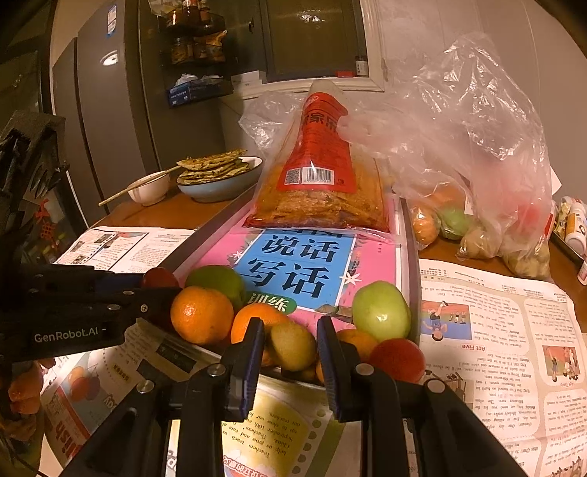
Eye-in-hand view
Depth estimate for the surface at column 382, row 329, please. (Unit: inches) 5.1
Depth estimate for the surface at column 359, row 85, please. (Unit: inches) 40.2
Depth estimate for the surface at column 449, row 331, please. (Unit: inches) 6.2
